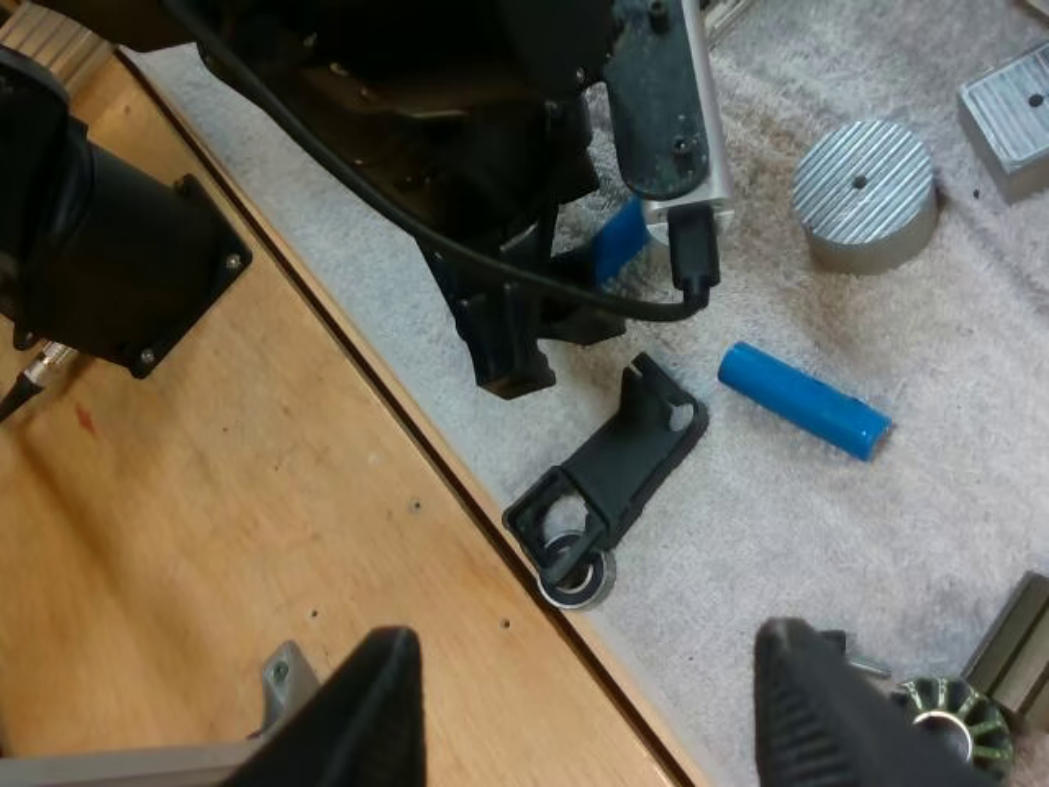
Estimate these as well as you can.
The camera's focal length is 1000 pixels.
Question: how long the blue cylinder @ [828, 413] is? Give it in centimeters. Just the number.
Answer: 6.4

